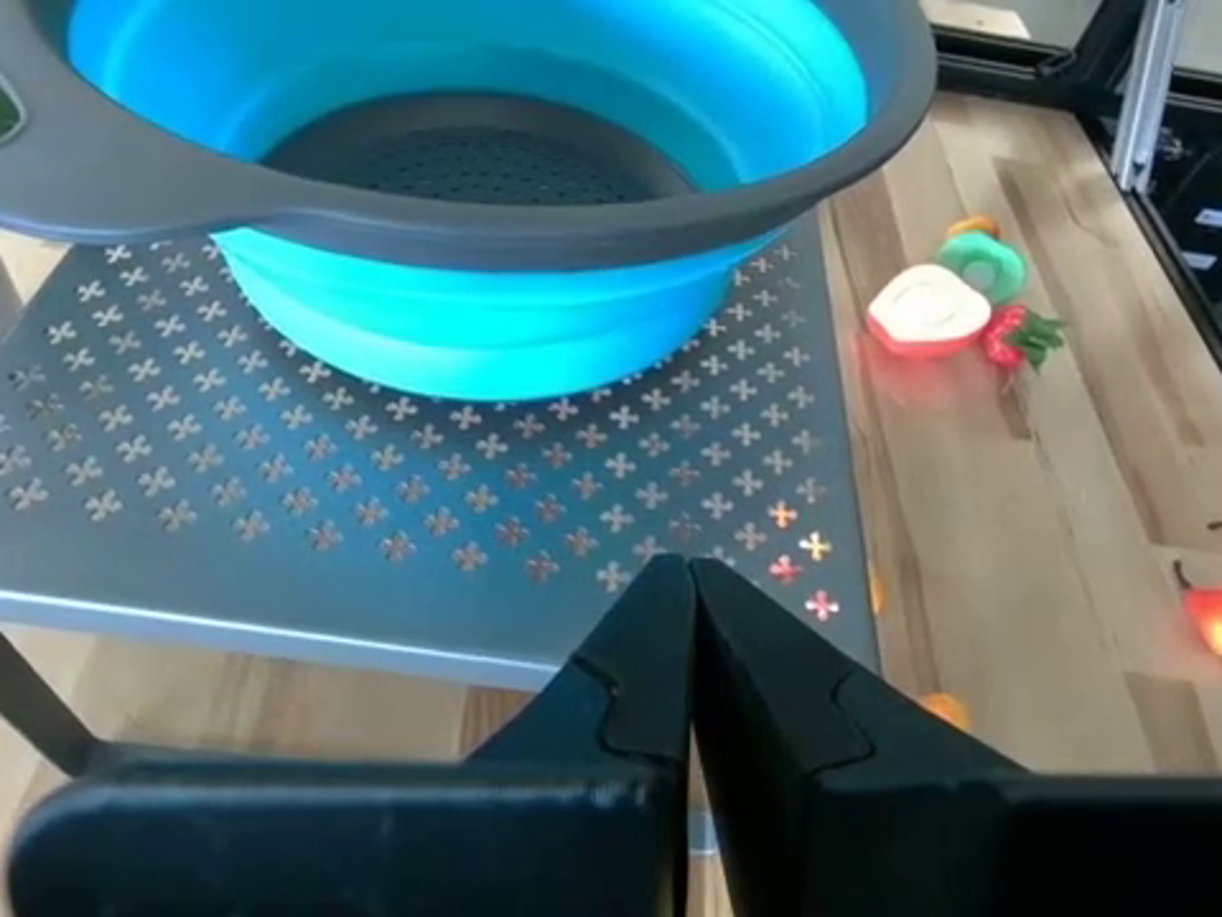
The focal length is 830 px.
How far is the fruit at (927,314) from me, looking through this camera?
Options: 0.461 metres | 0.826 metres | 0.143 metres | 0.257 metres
0.461 metres
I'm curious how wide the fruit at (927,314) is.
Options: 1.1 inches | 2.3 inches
2.3 inches
